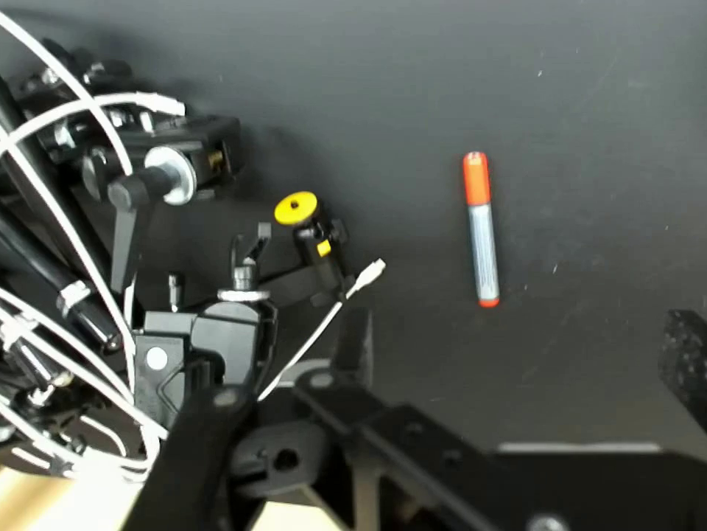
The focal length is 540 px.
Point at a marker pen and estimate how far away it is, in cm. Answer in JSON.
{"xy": [482, 229], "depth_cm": 42.3}
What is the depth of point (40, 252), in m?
0.402
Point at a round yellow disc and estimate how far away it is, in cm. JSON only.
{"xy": [301, 212], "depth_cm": 40.3}
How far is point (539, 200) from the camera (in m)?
0.428
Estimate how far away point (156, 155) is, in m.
0.328
